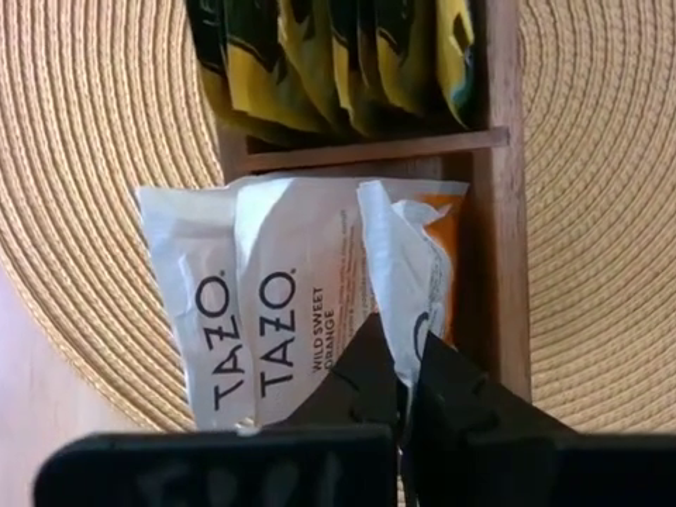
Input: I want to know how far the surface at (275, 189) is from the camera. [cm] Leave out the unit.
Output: 10.3
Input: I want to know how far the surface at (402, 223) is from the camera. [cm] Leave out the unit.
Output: 9.6
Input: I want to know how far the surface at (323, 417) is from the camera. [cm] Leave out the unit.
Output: 6.2
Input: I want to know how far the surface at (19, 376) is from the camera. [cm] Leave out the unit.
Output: 19.9
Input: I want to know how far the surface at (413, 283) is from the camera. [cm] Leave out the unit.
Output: 9.3
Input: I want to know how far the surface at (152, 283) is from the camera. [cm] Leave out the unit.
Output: 18.4
